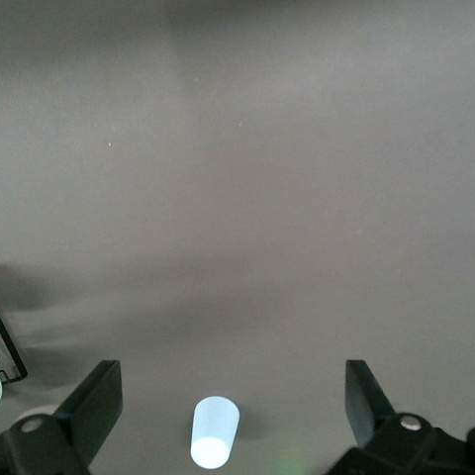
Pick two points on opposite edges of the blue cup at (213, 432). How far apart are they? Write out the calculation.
Real size: about 6.7 cm
Edges: (192, 428), (235, 437)
Apparent size = sqrt((235 - 192)^2 + (437 - 428)^2) = 44 px
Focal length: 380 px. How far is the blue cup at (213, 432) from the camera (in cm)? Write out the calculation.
Depth = focal length * real size / apparent size = 380 * 6.7 / 44 = 57.9 cm
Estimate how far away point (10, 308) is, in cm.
60.1
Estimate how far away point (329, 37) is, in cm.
49.2
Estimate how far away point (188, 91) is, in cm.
51.2
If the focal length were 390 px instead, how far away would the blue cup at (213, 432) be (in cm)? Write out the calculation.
Depth = focal length * real size / apparent size = 390 * 6.7 / 44 = 59.4 cm
